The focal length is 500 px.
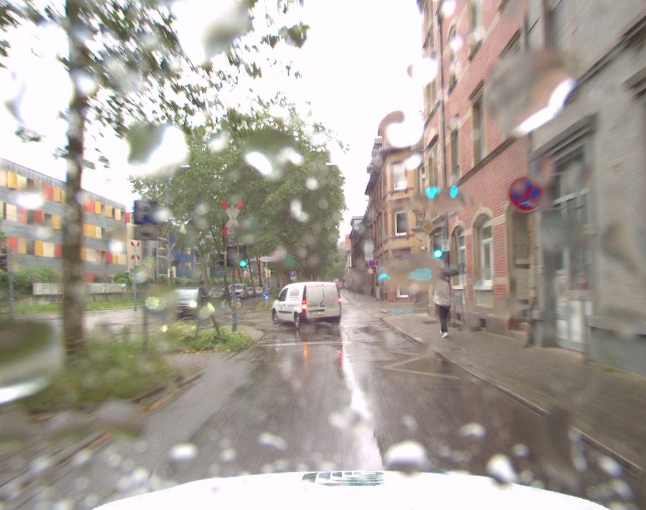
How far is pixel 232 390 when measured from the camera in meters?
7.45

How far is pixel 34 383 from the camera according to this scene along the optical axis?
6.20 m

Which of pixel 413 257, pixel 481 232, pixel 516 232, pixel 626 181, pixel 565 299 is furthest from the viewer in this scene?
pixel 413 257

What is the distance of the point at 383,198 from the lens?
3981 centimetres

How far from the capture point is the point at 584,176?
8.58 metres

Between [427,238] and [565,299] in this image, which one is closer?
[565,299]

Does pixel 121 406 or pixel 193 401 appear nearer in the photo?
pixel 121 406

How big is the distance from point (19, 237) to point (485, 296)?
43.8 meters

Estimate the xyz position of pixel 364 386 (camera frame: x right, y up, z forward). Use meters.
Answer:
(0.64, -1.98, 7.47)

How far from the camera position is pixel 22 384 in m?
6.02

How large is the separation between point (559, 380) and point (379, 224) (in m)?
38.2

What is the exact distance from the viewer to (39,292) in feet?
128

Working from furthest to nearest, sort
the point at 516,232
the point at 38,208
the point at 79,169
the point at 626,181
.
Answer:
1. the point at 38,208
2. the point at 516,232
3. the point at 79,169
4. the point at 626,181

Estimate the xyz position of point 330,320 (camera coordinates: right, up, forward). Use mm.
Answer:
(333, -2607, 19699)

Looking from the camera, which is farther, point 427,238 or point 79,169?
point 427,238

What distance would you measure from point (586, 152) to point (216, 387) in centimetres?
709

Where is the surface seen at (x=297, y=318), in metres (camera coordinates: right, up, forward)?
(-0.93, -2.46, 19.27)

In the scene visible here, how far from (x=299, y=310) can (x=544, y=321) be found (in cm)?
1050

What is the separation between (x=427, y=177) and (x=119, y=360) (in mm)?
16623

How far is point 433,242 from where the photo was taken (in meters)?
21.2

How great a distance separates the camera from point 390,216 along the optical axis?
122 ft

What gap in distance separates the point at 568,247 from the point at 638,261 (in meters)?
2.86

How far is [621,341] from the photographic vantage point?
23.8ft
